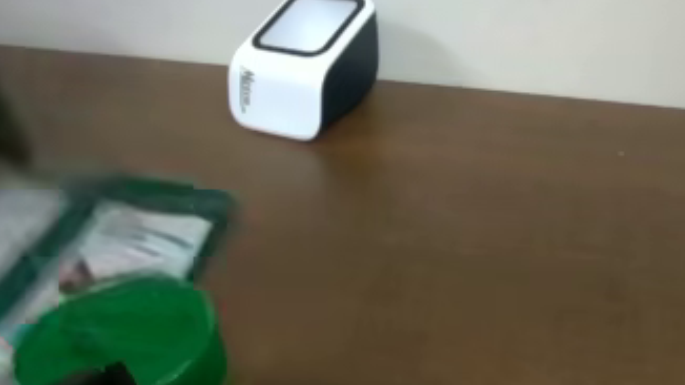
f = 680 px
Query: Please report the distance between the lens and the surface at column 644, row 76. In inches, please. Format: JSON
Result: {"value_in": 22.2}
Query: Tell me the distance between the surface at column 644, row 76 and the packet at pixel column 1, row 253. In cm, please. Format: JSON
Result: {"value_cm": 50.1}
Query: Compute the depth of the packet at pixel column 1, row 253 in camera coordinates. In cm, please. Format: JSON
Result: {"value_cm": 45.8}
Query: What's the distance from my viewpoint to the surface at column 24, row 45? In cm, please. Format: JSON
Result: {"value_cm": 81.1}
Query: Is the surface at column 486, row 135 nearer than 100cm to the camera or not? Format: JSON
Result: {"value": true}
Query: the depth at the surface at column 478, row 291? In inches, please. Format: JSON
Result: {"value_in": 15.1}
